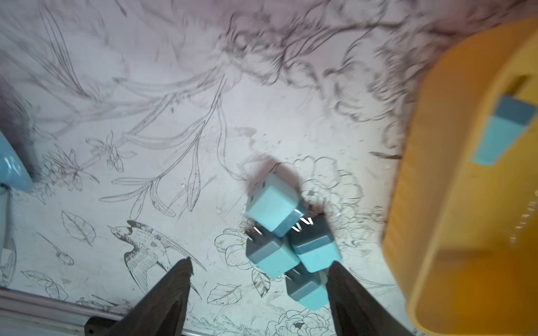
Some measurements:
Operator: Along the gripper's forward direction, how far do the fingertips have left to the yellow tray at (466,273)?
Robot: 0.076 m
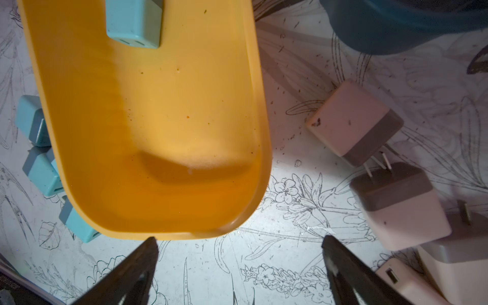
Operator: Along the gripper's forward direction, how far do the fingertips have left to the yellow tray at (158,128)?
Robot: 0.109 m
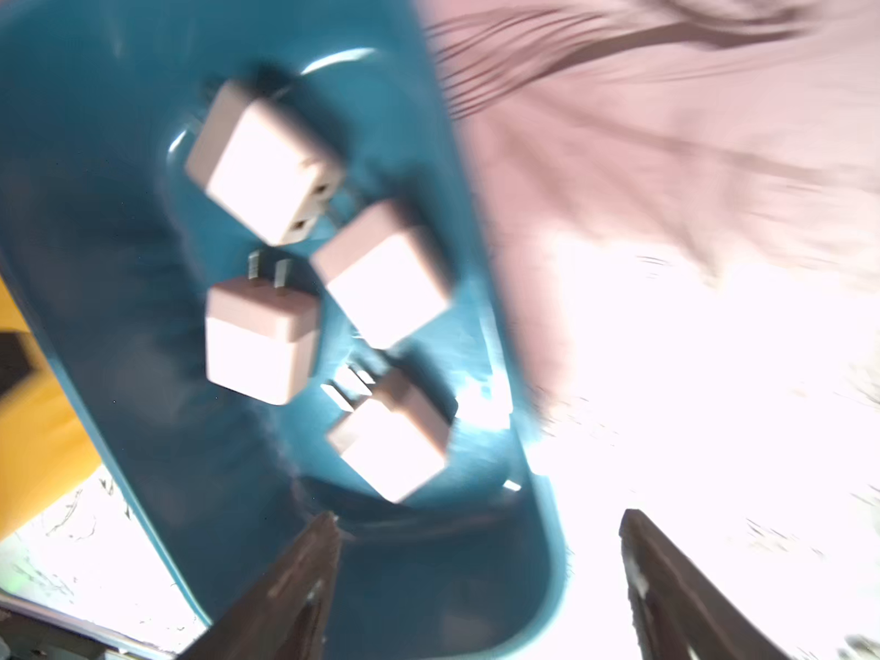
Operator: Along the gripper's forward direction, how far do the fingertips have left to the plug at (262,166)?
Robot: 0.092 m
